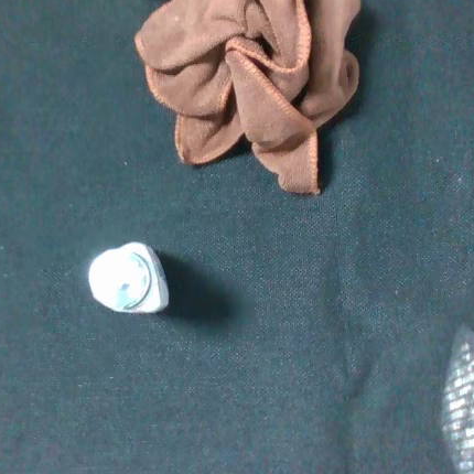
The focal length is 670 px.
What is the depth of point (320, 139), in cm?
42.9
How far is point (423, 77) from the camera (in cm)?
43.0
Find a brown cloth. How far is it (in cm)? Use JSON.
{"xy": [244, 54], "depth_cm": 37.0}
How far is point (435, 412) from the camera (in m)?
0.407
